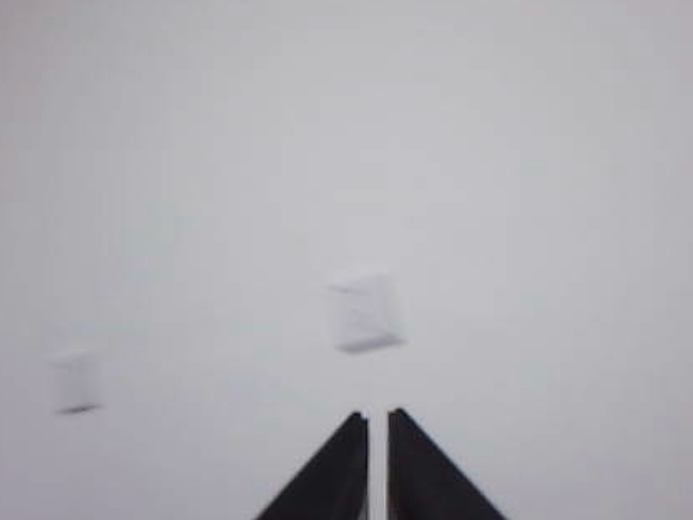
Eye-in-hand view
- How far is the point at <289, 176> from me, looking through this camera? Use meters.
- 0.968m
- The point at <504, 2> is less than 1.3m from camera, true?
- yep
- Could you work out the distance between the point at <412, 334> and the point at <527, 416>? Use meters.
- 0.160m
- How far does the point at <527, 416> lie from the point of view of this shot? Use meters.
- 0.813m
